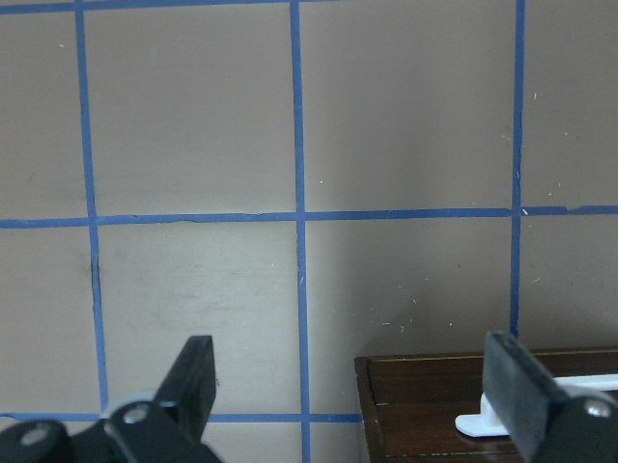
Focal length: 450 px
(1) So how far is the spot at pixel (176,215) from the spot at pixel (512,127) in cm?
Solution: Approx. 38.6 cm.
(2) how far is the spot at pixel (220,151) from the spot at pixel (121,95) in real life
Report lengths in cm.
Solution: Approx. 12.8 cm.
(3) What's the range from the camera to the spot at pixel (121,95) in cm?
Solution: Approx. 50.4 cm.
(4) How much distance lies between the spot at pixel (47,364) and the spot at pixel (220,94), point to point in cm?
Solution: Approx. 37.9 cm.
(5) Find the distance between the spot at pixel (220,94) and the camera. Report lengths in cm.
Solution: Approx. 50.0 cm.
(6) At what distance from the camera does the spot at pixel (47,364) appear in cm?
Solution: Approx. 53.5 cm.
